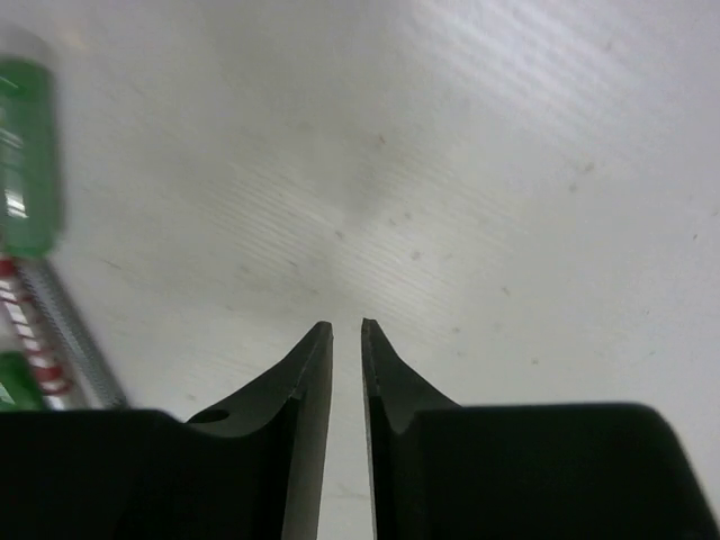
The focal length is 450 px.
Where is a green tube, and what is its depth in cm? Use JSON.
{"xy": [28, 163], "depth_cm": 15.8}
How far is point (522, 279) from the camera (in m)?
0.197
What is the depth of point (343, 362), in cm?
22.4
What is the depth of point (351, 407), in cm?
24.1
